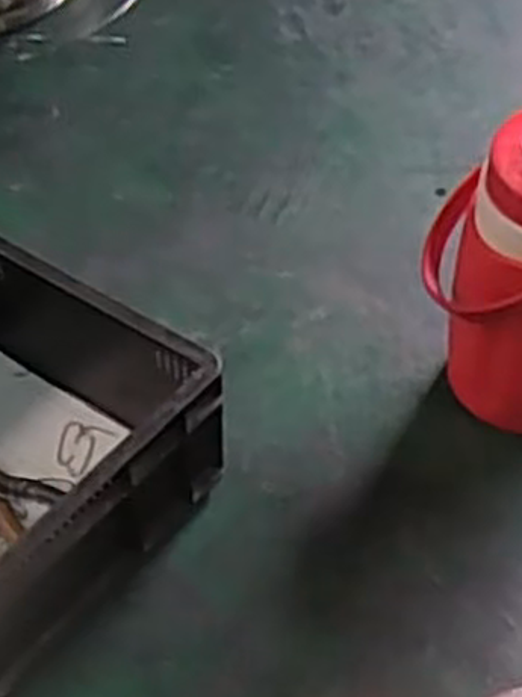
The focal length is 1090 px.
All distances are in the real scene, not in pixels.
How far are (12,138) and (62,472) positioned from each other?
0.411m

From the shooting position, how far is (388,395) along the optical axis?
804mm

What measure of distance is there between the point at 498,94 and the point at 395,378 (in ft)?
1.176

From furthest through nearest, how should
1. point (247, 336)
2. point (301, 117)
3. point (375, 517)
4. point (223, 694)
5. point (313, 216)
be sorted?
point (301, 117) → point (313, 216) → point (247, 336) → point (375, 517) → point (223, 694)

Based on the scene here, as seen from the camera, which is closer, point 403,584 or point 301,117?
point 403,584

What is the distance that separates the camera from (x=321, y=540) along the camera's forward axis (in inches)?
28.36

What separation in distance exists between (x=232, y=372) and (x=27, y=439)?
0.159 meters

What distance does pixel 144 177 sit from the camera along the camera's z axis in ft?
3.286

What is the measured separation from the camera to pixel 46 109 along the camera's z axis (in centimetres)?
106.1

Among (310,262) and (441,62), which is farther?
(441,62)

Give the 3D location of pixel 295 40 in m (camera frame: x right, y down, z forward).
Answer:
(0.033, -0.302, 1.126)

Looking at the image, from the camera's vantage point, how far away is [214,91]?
3.574 feet

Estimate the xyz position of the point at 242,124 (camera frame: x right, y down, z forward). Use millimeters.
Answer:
(-18, -206, 1048)

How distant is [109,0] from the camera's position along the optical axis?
47.32 inches

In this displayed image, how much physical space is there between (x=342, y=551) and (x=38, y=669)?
212mm

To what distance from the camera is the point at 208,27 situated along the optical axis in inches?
44.98

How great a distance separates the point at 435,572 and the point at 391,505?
6.0 cm

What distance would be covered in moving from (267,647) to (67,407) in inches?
9.53

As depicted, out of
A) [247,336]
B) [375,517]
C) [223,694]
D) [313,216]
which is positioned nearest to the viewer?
[223,694]

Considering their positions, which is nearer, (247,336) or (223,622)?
(223,622)

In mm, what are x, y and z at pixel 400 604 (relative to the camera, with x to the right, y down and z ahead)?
(88, 162, 684)

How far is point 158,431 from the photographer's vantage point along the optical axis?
64.3cm

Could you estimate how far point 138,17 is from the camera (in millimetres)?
1145
